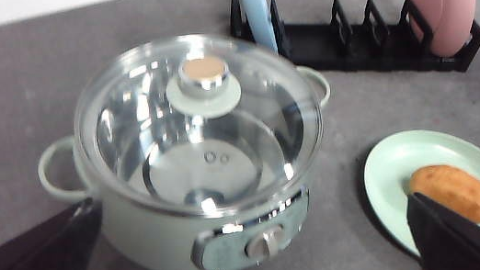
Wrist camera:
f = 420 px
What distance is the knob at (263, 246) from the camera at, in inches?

About 14.6 in from the camera.

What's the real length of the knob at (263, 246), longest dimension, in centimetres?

Around 3.8 cm long.

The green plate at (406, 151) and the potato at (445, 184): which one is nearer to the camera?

That would be the potato.

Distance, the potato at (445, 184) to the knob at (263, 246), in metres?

About 0.248 m, straight-line.

